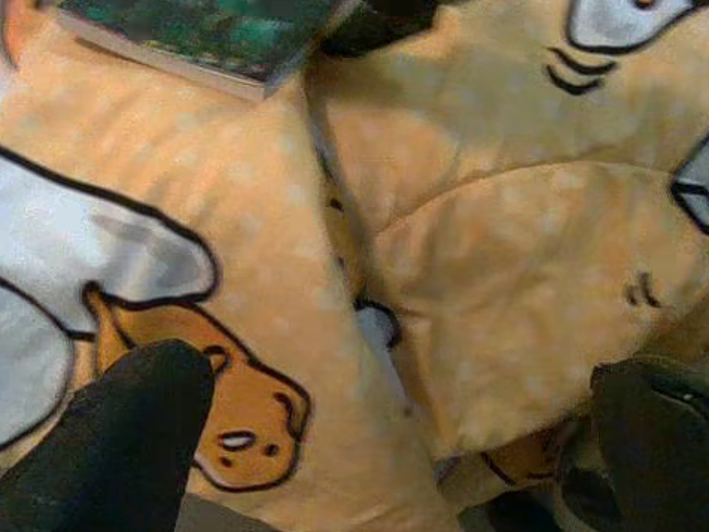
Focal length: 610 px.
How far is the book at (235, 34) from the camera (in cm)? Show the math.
Real size ≈ 13.9 cm
Endpoints: (76, 34), (323, 34)
Size in the image = 323 − 76 = 247 px
Depth = focal length × real size / size in the image = 610 × 13.9 / 247 = 34.3 cm
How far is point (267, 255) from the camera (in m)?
0.298
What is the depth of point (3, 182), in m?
0.333
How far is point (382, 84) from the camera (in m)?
0.348
